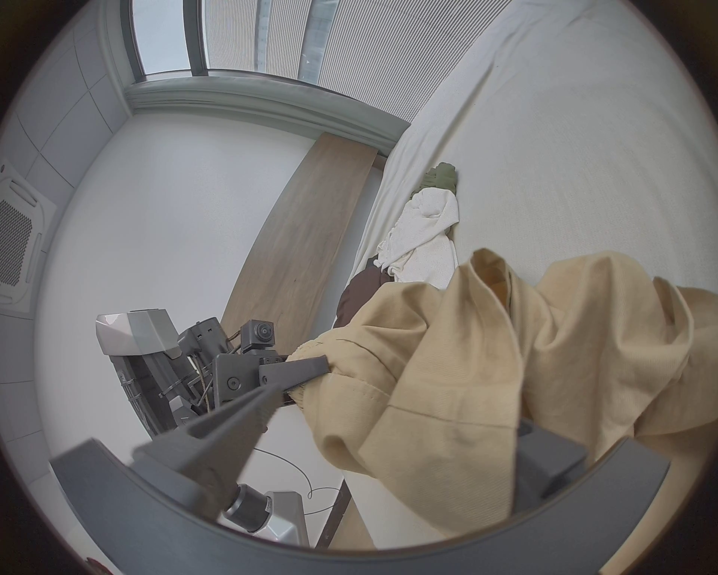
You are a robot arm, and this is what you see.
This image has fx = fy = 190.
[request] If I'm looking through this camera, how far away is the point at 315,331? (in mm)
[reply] 823mm
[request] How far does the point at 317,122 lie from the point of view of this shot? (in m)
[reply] 0.960m
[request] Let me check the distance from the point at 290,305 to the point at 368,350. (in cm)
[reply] 75.1cm
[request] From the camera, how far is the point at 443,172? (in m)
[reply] 0.295m
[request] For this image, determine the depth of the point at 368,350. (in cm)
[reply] 13.2cm
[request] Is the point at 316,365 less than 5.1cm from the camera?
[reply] No
